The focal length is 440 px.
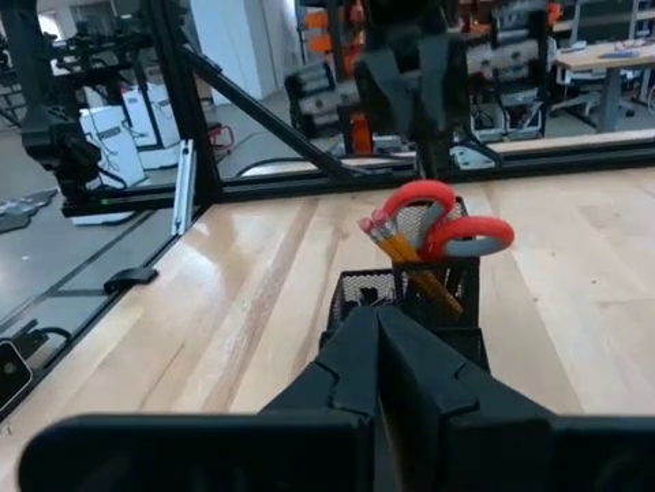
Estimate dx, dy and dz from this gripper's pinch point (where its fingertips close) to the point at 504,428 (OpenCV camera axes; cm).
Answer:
(0.5, -0.2, -6.8)

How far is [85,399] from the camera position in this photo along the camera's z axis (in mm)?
345

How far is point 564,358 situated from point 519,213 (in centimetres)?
25.1

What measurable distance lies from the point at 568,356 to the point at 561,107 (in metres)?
3.843

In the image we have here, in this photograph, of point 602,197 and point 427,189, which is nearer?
point 427,189

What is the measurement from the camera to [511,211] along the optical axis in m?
0.535

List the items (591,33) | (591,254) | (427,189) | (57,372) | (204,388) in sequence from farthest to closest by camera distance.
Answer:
1. (591,33)
2. (591,254)
3. (57,372)
4. (204,388)
5. (427,189)

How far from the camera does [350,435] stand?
0.035 metres

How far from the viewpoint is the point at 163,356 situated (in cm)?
38.1

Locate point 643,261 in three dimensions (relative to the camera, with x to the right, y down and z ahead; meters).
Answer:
(0.289, 0.014, 0.401)

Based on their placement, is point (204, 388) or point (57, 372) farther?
point (57, 372)

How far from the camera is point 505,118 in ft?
6.784

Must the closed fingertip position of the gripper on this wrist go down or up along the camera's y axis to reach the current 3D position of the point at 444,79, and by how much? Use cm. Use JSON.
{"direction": "up", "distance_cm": 12.6}

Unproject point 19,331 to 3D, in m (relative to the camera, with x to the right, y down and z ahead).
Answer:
(-0.260, 0.072, 0.372)

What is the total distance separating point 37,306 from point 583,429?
265.2cm

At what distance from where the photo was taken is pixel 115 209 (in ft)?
2.496

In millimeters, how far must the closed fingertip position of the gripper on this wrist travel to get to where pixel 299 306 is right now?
313

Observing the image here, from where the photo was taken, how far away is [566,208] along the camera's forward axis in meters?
0.520

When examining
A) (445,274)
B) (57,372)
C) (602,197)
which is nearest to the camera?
(445,274)

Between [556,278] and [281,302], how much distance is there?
254 mm

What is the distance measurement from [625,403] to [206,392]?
0.283m

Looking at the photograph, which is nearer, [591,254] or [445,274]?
[445,274]

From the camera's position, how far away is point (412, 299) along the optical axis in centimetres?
26.5

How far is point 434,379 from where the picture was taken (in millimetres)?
67

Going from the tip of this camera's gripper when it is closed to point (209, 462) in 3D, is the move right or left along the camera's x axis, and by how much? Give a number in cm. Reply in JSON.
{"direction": "left", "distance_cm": 2.1}

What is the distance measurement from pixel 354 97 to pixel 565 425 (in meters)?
0.322

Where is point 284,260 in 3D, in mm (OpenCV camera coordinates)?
(-49, 16, 507)
